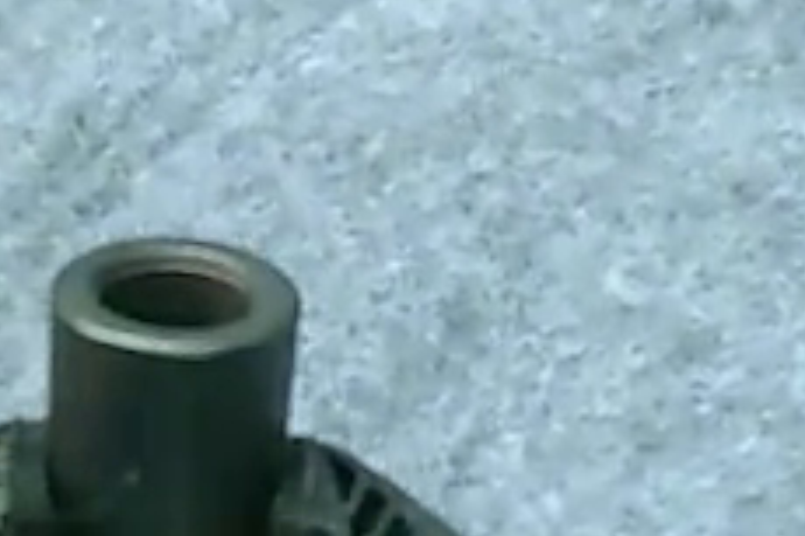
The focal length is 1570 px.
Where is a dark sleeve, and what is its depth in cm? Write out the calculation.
Position in the image: (169, 394)
Edges: (52, 483), (276, 494)
Size in the image = sqrt((276 - 52)^2 + (494 - 483)^2) = 224 px
True size: about 1.6 cm
Depth = focal length * true size / size in the image = 1570 * 1.6 / 224 = 11.2 cm
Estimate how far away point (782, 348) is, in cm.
16.6
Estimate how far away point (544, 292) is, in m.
0.174
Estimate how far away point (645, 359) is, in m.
0.169
